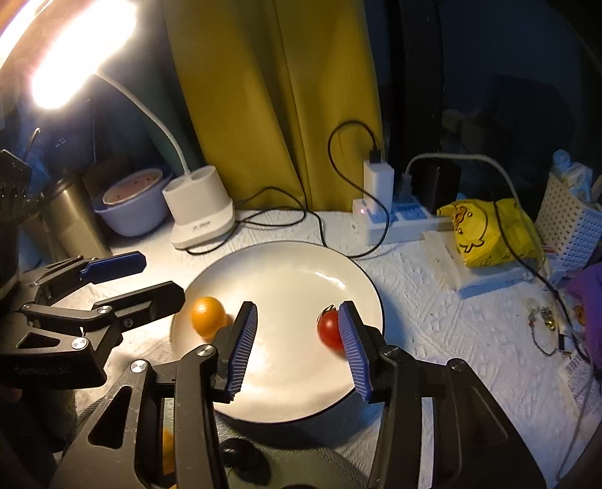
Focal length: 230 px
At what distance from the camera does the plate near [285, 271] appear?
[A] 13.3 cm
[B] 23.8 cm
[B]

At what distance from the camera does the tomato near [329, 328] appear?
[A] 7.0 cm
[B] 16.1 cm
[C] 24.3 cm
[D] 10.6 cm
[B]

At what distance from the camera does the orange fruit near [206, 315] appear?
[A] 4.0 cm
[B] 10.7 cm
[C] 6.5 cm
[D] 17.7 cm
[D]

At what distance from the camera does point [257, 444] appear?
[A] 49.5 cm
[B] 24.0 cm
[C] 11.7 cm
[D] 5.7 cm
[C]

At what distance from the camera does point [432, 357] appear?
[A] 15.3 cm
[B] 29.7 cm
[A]

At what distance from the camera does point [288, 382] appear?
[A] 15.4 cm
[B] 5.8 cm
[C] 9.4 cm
[A]

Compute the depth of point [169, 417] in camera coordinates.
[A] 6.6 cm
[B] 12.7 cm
[B]

